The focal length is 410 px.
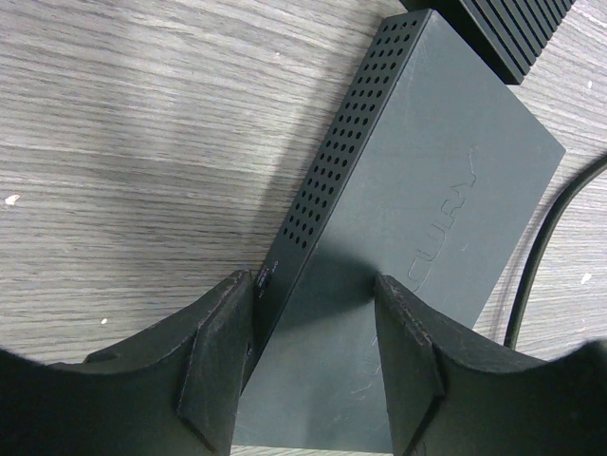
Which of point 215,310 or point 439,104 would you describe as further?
point 439,104

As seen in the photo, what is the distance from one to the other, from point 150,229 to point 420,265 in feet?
0.32

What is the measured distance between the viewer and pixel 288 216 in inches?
5.89

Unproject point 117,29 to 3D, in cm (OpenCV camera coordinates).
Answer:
(-5.0, -5.4, 11.2)

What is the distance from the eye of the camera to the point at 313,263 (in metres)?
0.13

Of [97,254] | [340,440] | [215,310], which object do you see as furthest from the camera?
[340,440]

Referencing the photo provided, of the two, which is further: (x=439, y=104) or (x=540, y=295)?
(x=540, y=295)

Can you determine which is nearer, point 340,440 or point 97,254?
point 97,254

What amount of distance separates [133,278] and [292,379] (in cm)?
6.4

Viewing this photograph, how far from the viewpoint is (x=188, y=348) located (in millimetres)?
80

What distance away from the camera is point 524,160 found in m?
0.16

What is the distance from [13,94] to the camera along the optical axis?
0.349 feet

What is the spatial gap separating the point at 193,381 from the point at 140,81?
85 millimetres

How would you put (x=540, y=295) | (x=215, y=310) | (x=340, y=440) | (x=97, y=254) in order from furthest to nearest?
(x=540, y=295) → (x=340, y=440) → (x=97, y=254) → (x=215, y=310)

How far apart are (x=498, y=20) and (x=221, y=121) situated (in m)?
0.10

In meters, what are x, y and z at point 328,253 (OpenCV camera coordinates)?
(0.008, 0.008, 0.135)

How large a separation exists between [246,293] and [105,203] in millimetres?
50

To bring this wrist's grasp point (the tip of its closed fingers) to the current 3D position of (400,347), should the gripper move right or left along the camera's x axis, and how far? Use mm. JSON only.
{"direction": "right", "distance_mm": 20}

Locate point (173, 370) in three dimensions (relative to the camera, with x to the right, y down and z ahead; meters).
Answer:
(-0.021, 0.023, 0.068)

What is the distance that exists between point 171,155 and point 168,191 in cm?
1.1

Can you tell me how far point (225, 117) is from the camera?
0.13m

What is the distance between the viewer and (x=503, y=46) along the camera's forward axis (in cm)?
14.1

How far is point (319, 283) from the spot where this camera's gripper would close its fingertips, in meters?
0.01

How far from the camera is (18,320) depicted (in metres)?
0.12

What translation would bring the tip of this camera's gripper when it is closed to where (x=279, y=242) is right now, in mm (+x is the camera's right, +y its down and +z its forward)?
(-12, -13, -1)

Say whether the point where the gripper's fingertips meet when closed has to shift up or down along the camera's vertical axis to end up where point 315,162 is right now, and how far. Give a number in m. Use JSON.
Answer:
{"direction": "up", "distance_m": 0.042}

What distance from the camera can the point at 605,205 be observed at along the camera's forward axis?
253mm
